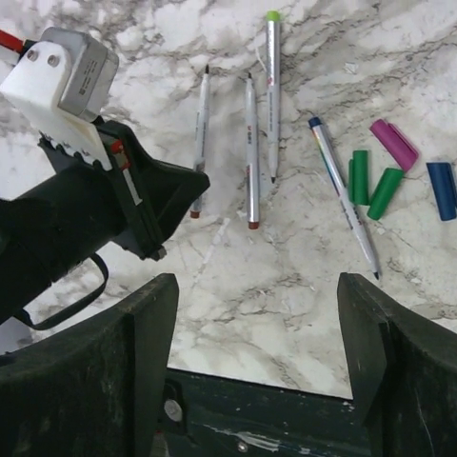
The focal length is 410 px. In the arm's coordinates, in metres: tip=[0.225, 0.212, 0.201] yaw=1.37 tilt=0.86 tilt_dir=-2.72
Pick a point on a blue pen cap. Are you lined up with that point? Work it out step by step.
Blue pen cap: at (441, 170)
Going straight down, the gripper lands at: (409, 209)
Offset right in the picture ≈ 0.022 m
Offset up in the picture ≈ 0.030 m
Picture right, in the arm's axes = (cos(yaw), sin(yaw)) = (cos(1.37), sin(1.37)) = (0.199, 0.980)
Picture up, in the arm's axes = (-sin(yaw), cos(yaw)) = (-0.980, 0.199)
Move = offset right × picture right + offset up × picture up = 0.022 × (0.199, 0.980) + 0.030 × (-0.980, 0.199) = (-0.025, 0.028) m
Target = tip + move = (0.225, 0.212) + (-0.025, 0.028) = (0.200, 0.240) m
Length of the move = √((-0.025)² + 0.028²) = 0.038 m
Lined up (within 0.02 m)? 0.038 ≥ 0.02, so no
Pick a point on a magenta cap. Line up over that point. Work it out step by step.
Magenta cap: at (385, 130)
Going straight down, the gripper lands at: (409, 209)
Offset right in the picture ≈ -0.017 m
Offset up in the picture ≈ 0.057 m
Picture right, in the arm's axes = (cos(yaw), sin(yaw)) = (cos(1.37), sin(1.37)) = (0.199, 0.980)
Picture up, in the arm's axes = (-sin(yaw), cos(yaw)) = (-0.980, 0.199)
Move = offset right × picture right + offset up × picture up = -0.017 × (0.199, 0.980) + 0.057 × (-0.980, 0.199) = (-0.059, -0.005) m
Target = tip + move = (0.225, 0.212) + (-0.059, -0.005) = (0.166, 0.207) m
Length of the move = √((-0.059)² + (-0.005)²) = 0.059 m
Already lined up (within 0.02 m)? 0.059 ≥ 0.02, so no
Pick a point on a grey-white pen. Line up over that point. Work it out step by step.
Grey-white pen: at (252, 156)
Going straight down, the gripper lands at: (409, 209)
Offset right in the picture ≈ -0.133 m
Offset up in the picture ≈ 0.036 m
Picture right, in the arm's axes = (cos(yaw), sin(yaw)) = (cos(1.37), sin(1.37)) = (0.199, 0.980)
Picture up, in the arm's axes = (-sin(yaw), cos(yaw)) = (-0.980, 0.199)
Move = offset right × picture right + offset up × picture up = -0.133 × (0.199, 0.980) + 0.036 × (-0.980, 0.199) = (-0.062, -0.123) m
Target = tip + move = (0.225, 0.212) + (-0.062, -0.123) = (0.163, 0.089) m
Length of the move = √((-0.062)² + (-0.123)²) = 0.138 m
Already lined up (within 0.02 m)? 0.138 ≥ 0.02, so no
